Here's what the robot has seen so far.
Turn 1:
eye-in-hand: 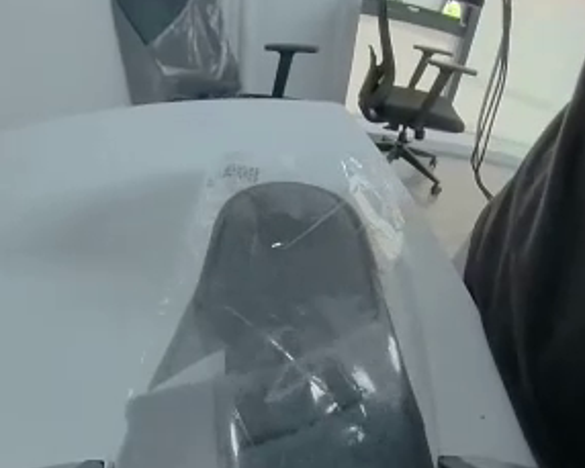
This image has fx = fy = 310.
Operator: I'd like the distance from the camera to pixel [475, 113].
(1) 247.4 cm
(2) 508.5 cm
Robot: 1
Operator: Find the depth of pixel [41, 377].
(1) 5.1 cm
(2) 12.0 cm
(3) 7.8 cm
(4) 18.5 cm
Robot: 2
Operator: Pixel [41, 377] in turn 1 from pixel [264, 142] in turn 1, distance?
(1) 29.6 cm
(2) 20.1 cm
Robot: 1
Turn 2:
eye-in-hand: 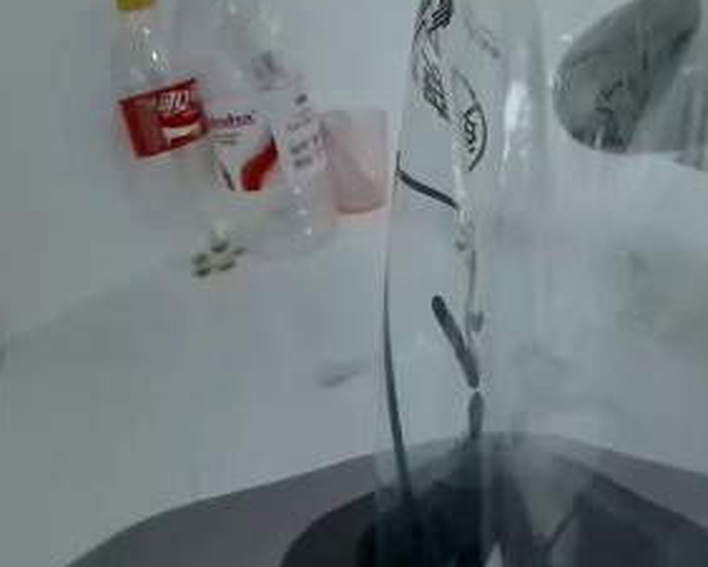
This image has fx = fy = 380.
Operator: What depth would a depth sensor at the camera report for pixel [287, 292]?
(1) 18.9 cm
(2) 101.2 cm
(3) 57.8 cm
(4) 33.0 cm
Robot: 4
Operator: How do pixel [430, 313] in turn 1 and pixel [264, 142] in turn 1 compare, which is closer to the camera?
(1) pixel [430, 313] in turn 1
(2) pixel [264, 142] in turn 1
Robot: 1
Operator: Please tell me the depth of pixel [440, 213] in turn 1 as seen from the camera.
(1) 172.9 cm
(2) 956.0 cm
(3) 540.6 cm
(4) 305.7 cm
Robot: 1
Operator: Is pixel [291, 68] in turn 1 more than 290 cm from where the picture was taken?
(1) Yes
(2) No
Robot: 2
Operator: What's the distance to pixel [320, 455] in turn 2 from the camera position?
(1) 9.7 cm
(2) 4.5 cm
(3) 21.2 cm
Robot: 3
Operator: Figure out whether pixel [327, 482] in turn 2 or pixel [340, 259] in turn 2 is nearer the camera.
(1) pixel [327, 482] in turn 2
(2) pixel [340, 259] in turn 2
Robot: 1
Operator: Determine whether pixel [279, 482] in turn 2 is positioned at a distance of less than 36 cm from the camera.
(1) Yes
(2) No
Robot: 1
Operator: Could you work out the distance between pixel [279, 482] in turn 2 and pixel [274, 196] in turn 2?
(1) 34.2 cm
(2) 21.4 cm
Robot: 2
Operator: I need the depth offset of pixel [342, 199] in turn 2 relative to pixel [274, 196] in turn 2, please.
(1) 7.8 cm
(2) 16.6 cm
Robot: 1
